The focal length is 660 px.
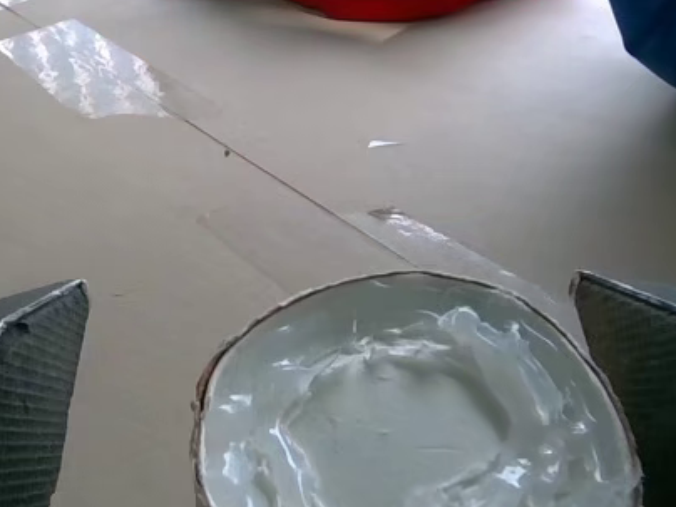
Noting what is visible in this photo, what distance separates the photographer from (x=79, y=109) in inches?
13.24

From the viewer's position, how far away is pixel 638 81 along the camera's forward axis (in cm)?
32.7

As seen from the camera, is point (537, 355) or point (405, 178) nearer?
point (537, 355)

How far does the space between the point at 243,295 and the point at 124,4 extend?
0.333 metres

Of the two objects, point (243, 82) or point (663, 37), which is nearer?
point (663, 37)

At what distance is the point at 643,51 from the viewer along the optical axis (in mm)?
286

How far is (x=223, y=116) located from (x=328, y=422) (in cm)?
26.7

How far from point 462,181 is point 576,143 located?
5.6 cm

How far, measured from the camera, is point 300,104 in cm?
32.9

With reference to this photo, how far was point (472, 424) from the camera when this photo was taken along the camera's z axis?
0.076 meters

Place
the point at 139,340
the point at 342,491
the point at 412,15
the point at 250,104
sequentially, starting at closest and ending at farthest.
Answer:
the point at 342,491
the point at 139,340
the point at 250,104
the point at 412,15

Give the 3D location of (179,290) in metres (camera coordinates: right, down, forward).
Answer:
(-0.055, 0.012, 0.226)

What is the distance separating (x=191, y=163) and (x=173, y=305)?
91 millimetres

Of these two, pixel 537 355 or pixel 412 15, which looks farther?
pixel 412 15

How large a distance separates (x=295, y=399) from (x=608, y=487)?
0.110 feet

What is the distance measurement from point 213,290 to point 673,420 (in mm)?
165

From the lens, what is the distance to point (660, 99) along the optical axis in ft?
1.030

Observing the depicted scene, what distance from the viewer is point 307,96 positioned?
335mm

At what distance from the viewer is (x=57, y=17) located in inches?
17.88

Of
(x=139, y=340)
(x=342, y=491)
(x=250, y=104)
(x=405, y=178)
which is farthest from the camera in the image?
(x=250, y=104)

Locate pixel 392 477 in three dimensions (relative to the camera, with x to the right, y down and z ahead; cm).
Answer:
(0.6, 2.4, 7.2)

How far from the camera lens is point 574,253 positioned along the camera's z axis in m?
0.236

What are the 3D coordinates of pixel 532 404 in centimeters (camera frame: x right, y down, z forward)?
(2.1, 1.6, 7.6)
